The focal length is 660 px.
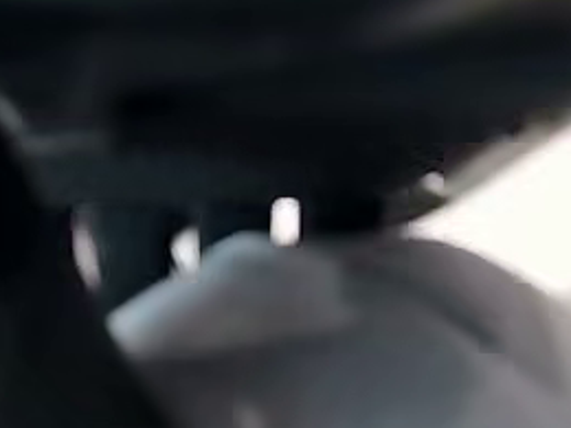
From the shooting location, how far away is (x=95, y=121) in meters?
0.071

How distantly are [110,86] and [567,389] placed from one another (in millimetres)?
74

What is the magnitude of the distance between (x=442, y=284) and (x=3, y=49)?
6.9 centimetres

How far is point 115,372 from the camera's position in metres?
0.071

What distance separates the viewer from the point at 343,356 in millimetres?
89

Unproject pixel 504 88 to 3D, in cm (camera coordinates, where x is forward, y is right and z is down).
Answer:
(7.2, 2.2, -1.2)

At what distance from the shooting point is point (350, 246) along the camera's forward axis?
107 millimetres

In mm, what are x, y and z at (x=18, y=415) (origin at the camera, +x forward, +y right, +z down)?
(59, -26, 19)

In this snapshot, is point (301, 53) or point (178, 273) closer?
point (301, 53)

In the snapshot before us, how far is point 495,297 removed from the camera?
0.337ft

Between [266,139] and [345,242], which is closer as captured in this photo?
[266,139]

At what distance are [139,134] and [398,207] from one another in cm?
5.7

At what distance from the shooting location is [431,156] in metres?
0.085

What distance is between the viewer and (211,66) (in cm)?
6.4

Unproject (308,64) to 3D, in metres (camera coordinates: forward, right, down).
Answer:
(0.065, 0.002, -0.013)

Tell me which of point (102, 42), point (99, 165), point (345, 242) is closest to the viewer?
point (102, 42)

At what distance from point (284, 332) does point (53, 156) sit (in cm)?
3.8

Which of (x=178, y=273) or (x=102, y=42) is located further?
(x=178, y=273)

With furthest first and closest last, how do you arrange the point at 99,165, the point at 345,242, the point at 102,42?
the point at 345,242, the point at 99,165, the point at 102,42

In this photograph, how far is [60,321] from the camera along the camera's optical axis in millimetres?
65

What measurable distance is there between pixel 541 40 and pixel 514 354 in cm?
4.7

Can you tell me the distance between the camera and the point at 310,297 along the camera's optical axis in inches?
3.85
